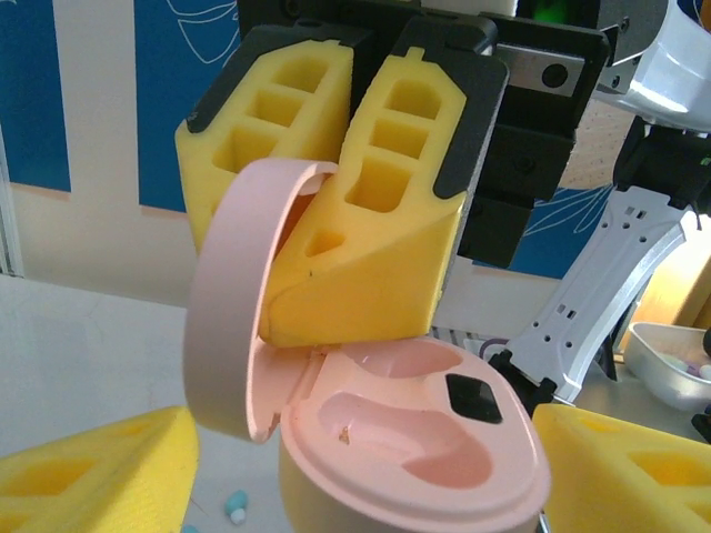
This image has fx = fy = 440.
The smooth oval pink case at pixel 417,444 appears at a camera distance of 2.6 in.
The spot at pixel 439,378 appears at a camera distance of 3.0 in.
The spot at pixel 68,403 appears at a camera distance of 18.5 in.
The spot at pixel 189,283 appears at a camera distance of 29.5 in.
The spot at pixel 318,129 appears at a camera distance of 3.4 in.
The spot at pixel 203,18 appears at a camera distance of 23.2 in.
